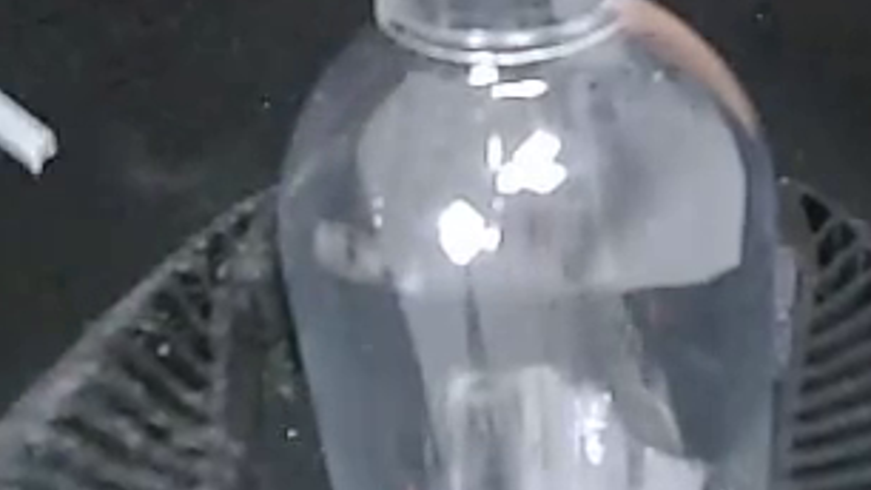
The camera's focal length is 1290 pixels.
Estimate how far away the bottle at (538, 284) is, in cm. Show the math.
Actual size ≈ 4.4 cm
Endpoints: (286, 284), (775, 284)
Size in the image = 775 − 286 = 489 px
Distance from the camera = focal length × actual size / size in the image = 1290 × 4.4 / 489 = 11.6 cm
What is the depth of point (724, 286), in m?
0.113
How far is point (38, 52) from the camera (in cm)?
20.7
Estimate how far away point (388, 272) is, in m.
0.110
